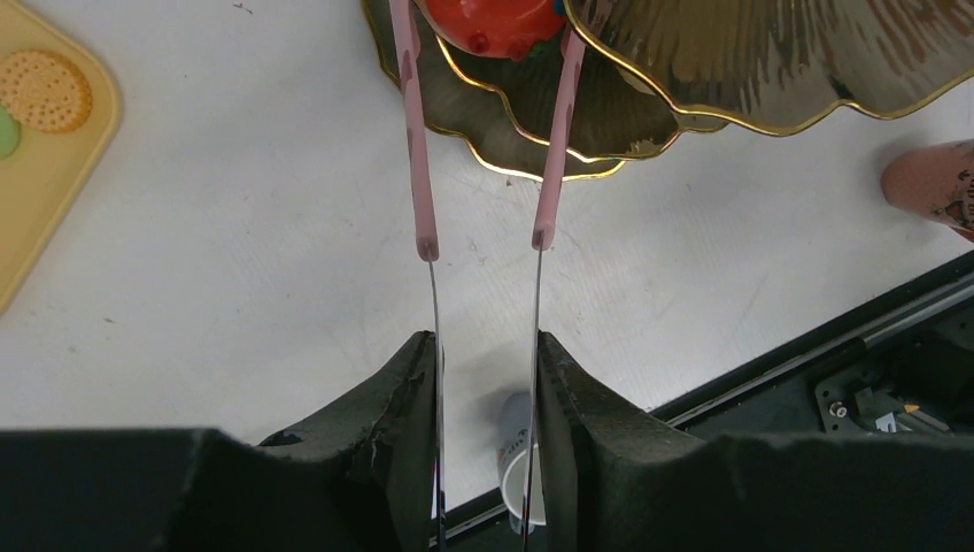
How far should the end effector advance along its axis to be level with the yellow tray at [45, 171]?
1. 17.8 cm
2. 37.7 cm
1
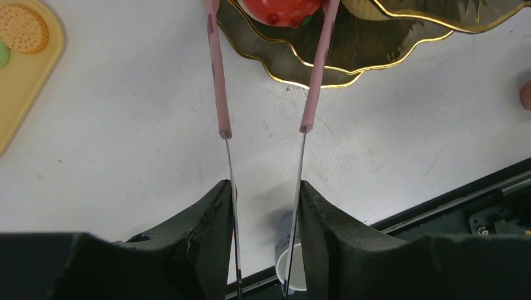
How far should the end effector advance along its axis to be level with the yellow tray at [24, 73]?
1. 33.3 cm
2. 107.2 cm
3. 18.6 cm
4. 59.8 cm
3
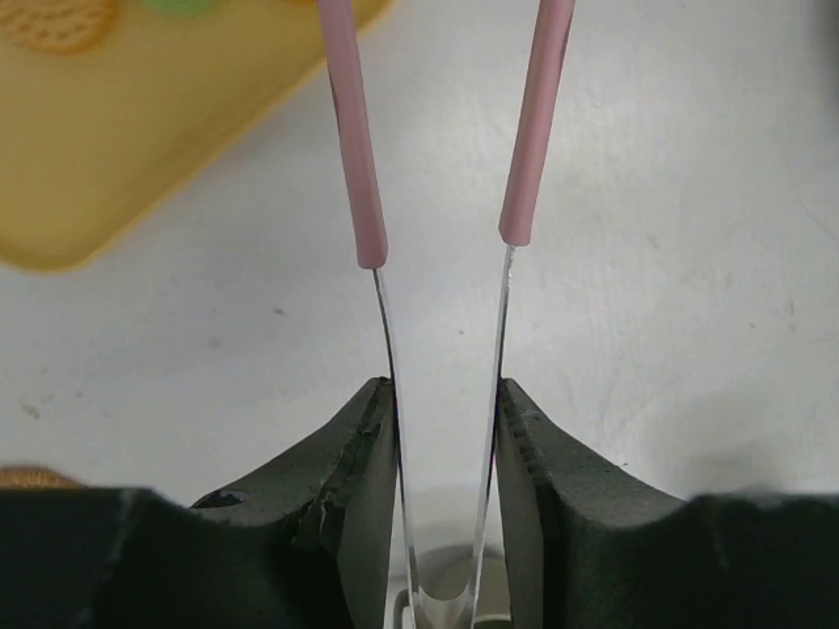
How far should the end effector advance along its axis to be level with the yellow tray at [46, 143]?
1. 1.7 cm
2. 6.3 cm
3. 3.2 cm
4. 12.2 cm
4
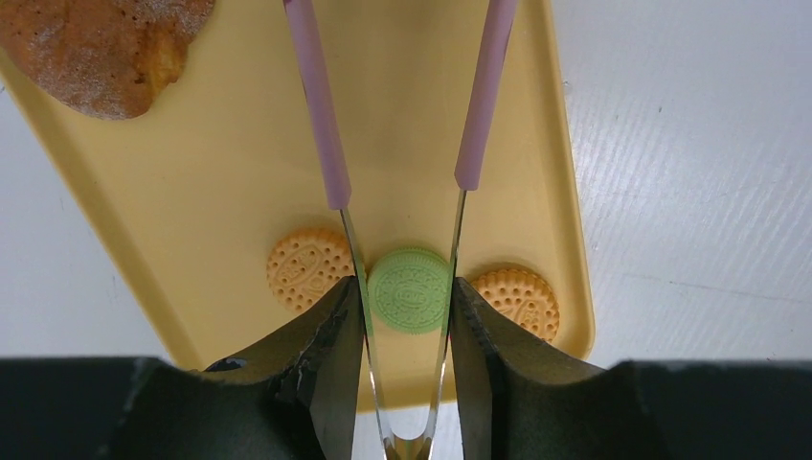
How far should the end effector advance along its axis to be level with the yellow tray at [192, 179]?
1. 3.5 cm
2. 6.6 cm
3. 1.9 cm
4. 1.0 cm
2
